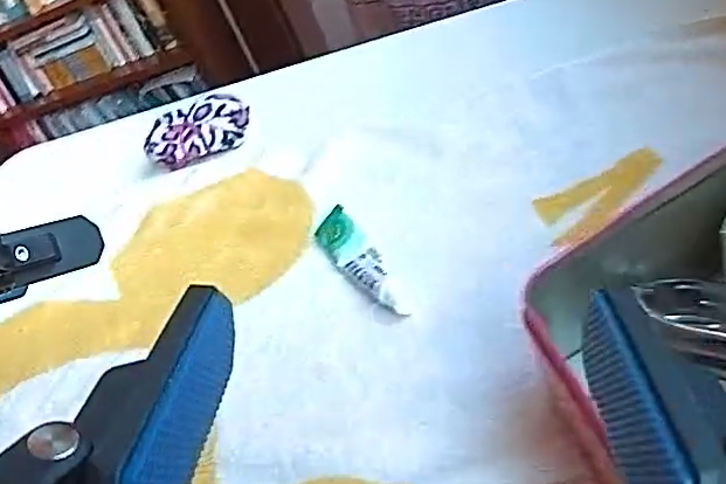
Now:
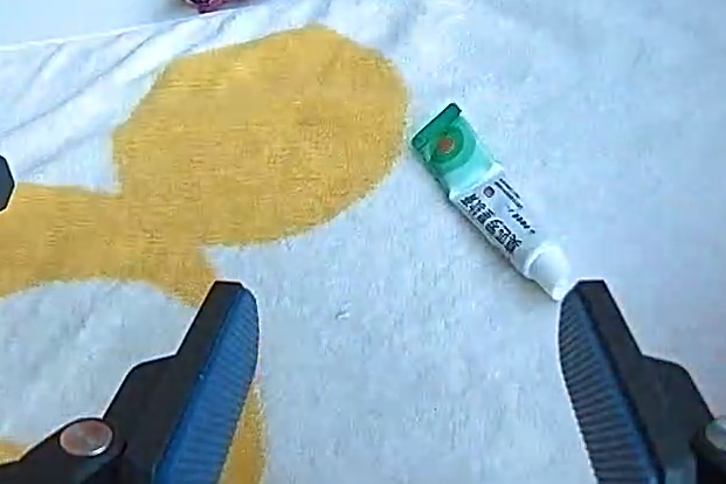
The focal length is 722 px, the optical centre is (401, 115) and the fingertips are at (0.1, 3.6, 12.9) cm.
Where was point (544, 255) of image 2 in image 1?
[392, 287]
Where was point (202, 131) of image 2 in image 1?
[174, 250]
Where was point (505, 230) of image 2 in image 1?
[369, 278]
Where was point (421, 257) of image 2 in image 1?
[319, 304]
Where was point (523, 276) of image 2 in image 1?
[382, 305]
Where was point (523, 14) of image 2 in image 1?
[395, 137]
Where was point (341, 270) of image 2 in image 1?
[268, 320]
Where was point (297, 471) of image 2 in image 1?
[236, 440]
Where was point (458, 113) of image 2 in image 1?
[342, 211]
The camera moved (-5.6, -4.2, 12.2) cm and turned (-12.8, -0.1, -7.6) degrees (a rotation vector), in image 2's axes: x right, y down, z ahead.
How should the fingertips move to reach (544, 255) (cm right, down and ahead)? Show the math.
In image 1: (392, 287)
Lens distortion: small
Corrected for the turn = (392, 287) rotated by (12.8, 0.1, 7.6) degrees = (382, 120)
Shift in x = 382 - 544 = -162 px
Pixels from centre = 382 - 401 = -19 px
Depth = (focal length * move right - pixels from centre * move ahead) / shift = (722 * (-5.6) - (-19) * 12.2) / (-162) = (-4043.2 - (-231.8)) / (-162) = -3811.4 / (-162) = 23.5 cm
Right of the camera ≈ 4.8 cm
Down from the camera ≈ 4.7 cm
Offset = (right, down, depth) - fingertips = (4.8, 4.7, 23.5) - (0.1, 3.6, 12.9) = (4.7, 1.1, 10.6) cm
Would the fingertips close on that exact spot? no
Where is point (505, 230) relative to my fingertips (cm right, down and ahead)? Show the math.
In image 1: (369, 278)
Lens distortion: small
Corrected for the turn = (369, 278) rotated by (12.8, 0.1, 7.6) degrees = (361, 109)
Shift in x = 361 - 505 = -144 px
Pixels from centre = 361 - 401 = -40 px
Depth = (focal length * move right - pixels from centre * move ahead) / shift = (722 * (-5.6) - (-40) * 12.2) / (-144) = (-4043.2 - (-488)) / (-144) = -3555.2 / (-144) = 24.7 cm
Right of the camera = (x - centre x) * depth / focal length = (505 - 401) * 24.7 / 722 = 3.6 cm
Down from the camera = (y - centre y) * depth / focal length = (230 - 115) * 24.7 / 722 = 3.9 cm
Offset = (right, down, depth) - fingertips = (3.6, 3.9, 24.7) - (0.1, 3.6, 12.9) = (3.5, 0.3, 11.8) cm
Would the fingertips close on that exact spot? no
